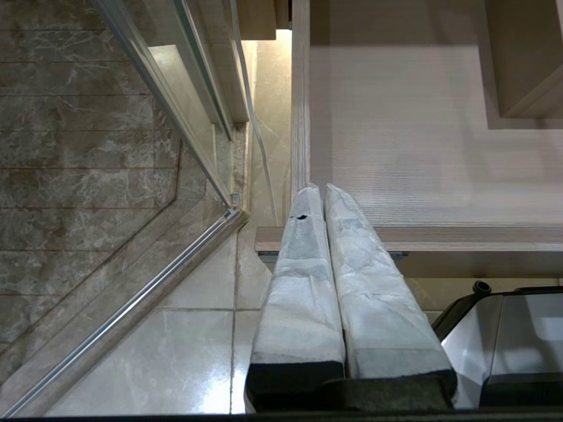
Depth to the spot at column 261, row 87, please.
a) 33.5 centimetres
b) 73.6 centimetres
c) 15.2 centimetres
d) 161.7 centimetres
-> b
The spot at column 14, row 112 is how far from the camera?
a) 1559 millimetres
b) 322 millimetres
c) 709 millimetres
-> c
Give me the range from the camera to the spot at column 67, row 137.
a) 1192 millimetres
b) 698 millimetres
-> b
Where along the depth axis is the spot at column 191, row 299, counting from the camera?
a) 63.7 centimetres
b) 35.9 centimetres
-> a
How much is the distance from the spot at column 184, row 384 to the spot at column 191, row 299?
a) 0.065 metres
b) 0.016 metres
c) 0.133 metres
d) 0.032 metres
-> c
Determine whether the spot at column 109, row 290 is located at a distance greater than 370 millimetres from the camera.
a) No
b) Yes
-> b
